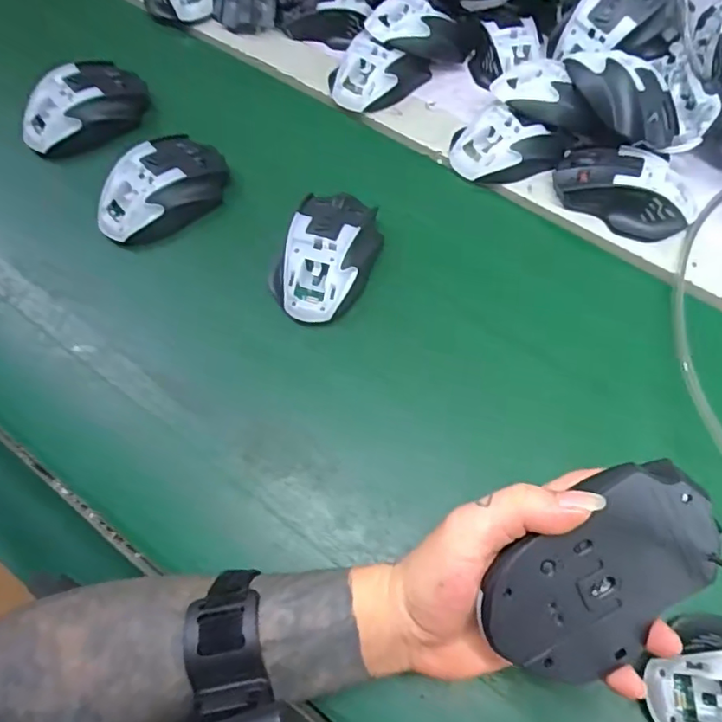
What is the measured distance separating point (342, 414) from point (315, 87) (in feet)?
1.118

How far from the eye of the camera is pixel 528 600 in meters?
0.248

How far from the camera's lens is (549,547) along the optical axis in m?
0.247

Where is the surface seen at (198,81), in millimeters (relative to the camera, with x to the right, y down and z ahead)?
(-165, -283, 578)

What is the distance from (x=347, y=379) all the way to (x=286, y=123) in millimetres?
271

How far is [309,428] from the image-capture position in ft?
1.345

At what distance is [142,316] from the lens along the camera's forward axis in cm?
45.9

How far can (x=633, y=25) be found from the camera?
1.632ft

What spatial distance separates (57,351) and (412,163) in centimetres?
34.4

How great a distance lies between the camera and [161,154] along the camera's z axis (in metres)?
0.486

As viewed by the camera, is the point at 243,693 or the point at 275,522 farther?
the point at 275,522

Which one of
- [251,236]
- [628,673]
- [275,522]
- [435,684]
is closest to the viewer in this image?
[628,673]

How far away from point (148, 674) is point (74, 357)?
25.9 cm

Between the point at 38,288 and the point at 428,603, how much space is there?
0.407 meters

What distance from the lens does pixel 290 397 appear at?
42.4cm

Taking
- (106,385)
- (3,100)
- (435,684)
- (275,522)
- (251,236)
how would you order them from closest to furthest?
1. (435,684)
2. (275,522)
3. (106,385)
4. (251,236)
5. (3,100)

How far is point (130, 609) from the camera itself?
286 mm

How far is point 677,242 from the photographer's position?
46.7 cm

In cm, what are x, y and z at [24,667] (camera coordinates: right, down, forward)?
(-15.8, 14.4, 26.8)

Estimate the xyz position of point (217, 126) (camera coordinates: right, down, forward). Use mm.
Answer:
(-134, -219, 533)

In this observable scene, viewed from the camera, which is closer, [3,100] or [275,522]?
[275,522]

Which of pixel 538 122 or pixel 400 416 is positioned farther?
pixel 538 122

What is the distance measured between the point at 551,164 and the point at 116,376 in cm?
40.6
